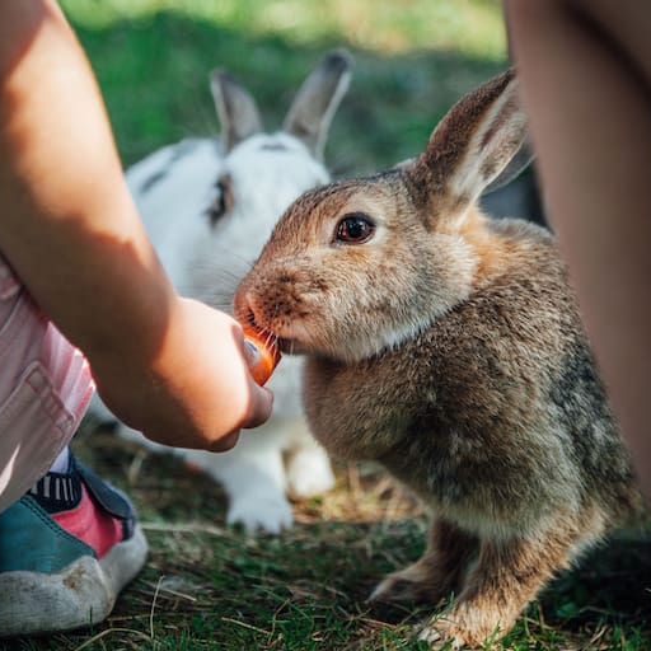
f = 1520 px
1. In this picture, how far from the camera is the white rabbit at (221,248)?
102.2 cm
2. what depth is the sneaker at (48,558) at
77.6 cm
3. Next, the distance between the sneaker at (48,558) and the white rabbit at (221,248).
30.9 cm
